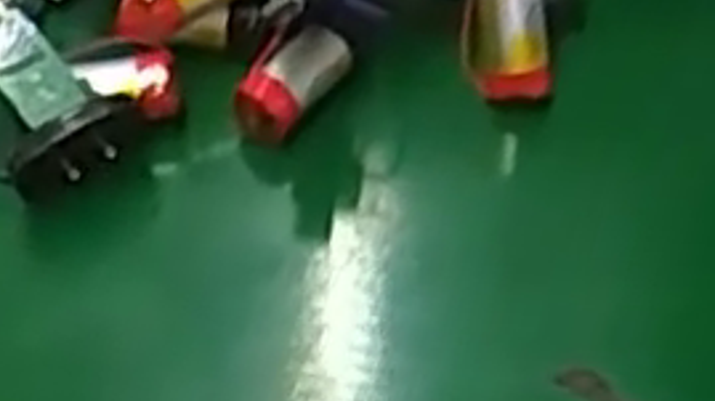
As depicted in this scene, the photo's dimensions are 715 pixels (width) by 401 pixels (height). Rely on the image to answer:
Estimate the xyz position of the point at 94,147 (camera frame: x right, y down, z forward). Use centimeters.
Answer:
(-6.0, -1.2, 39.8)

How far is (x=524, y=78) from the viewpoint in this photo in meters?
0.408

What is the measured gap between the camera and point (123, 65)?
0.413 meters

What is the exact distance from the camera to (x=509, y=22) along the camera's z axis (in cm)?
40.0

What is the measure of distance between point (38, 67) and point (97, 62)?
0.053 feet

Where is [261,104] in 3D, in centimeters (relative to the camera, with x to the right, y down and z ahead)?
(-2.2, -2.2, 40.3)

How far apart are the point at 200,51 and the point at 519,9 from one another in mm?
82

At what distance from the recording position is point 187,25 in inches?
16.52

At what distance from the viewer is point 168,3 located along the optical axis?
0.411 meters

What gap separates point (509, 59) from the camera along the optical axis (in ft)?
1.328

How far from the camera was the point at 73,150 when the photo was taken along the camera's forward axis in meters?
0.396

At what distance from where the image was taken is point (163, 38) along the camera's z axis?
1.374 ft

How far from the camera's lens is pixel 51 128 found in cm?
39.0

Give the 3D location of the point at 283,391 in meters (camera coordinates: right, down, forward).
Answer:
(-0.015, 0.039, 0.354)
